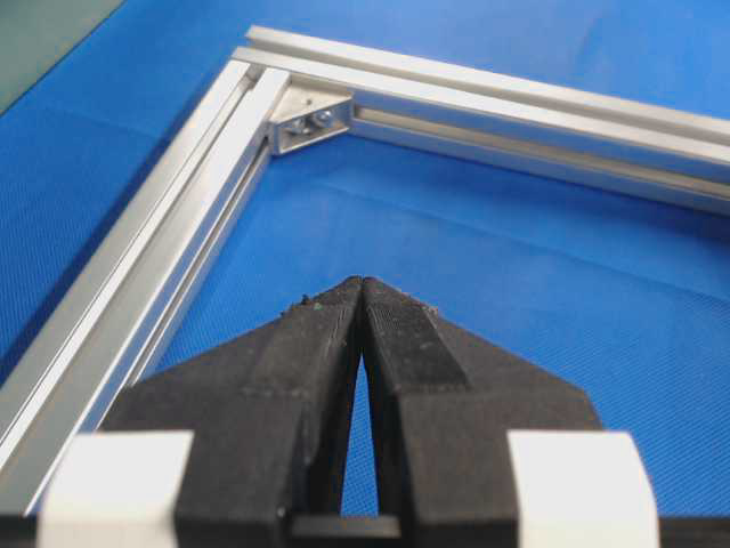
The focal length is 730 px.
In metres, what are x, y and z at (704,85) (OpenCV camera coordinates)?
(0.186, -0.098, 0.381)

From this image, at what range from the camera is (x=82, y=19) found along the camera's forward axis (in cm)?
38.8

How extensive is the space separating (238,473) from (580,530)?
0.098 ft

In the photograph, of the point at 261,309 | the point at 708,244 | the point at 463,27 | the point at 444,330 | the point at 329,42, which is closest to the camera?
the point at 444,330

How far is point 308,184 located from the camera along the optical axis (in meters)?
0.322

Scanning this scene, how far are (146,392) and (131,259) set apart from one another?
191 mm

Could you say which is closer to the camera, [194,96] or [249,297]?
[249,297]

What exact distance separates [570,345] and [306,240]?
0.113 m

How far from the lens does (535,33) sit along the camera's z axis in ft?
1.335

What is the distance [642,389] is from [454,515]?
223mm

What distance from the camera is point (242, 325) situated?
27.2 centimetres

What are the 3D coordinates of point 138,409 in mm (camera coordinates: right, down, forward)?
(-22, 14, 74)

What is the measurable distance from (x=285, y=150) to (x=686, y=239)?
0.585 ft

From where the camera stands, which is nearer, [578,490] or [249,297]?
[578,490]

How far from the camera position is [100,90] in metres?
0.360

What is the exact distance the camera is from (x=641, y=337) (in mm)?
276

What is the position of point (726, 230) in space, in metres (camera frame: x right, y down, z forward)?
(0.162, -0.017, 0.314)

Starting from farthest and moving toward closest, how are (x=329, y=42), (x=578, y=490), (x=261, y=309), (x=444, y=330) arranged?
(x=329, y=42)
(x=261, y=309)
(x=444, y=330)
(x=578, y=490)

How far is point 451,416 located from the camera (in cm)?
7.2

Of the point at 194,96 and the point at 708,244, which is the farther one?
the point at 194,96

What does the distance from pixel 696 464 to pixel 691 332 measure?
5.6cm

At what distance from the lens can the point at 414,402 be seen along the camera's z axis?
74 mm

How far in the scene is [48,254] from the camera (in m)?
0.292
